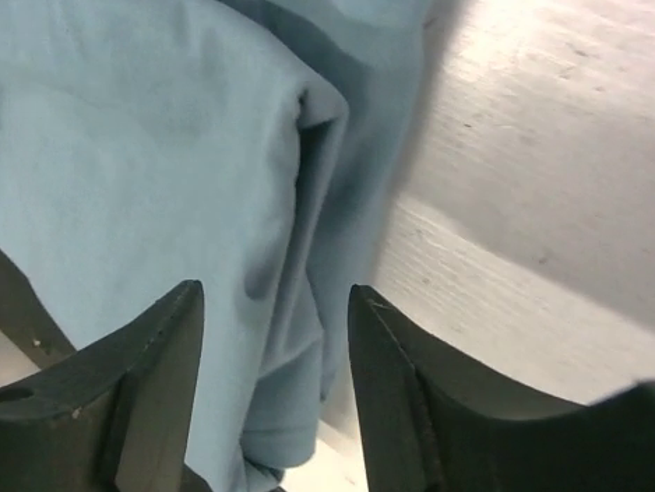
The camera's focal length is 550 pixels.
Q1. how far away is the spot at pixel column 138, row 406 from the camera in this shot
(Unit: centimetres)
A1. 8.4 centimetres

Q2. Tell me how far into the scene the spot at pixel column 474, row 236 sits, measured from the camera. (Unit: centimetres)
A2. 16.5 centimetres

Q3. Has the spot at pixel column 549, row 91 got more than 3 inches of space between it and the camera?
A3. yes

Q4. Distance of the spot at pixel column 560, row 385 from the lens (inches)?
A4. 6.9 inches

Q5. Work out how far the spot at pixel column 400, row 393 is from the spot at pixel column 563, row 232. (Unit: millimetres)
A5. 83 millimetres

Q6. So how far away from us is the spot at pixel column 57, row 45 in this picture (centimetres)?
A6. 17.1 centimetres

